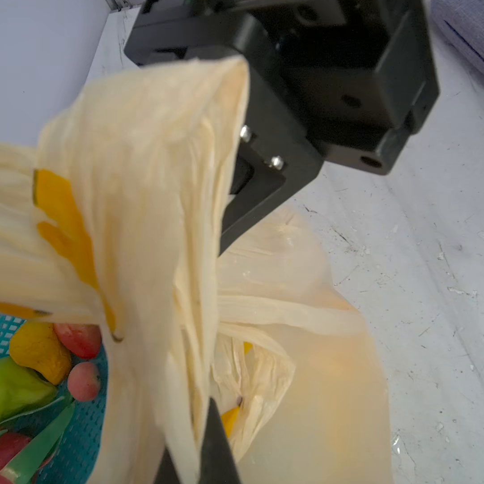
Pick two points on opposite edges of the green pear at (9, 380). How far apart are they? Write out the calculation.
Real size ≈ 6.8 cm
Endpoints: (1, 358), (22, 411)
Size in the image = √((22 − 1)² + (411 − 358)²) = 57 px
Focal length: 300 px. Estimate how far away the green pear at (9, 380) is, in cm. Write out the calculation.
Depth = focal length × real size ÷ size in the image = 300 × 6.8 ÷ 57 = 35.8 cm
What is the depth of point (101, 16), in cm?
63.2
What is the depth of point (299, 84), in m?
0.09
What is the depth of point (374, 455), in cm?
27.4
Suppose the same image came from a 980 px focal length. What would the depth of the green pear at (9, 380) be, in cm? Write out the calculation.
Depth = focal length × real size ÷ size in the image = 980 × 6.8 ÷ 57 = 116.9 cm
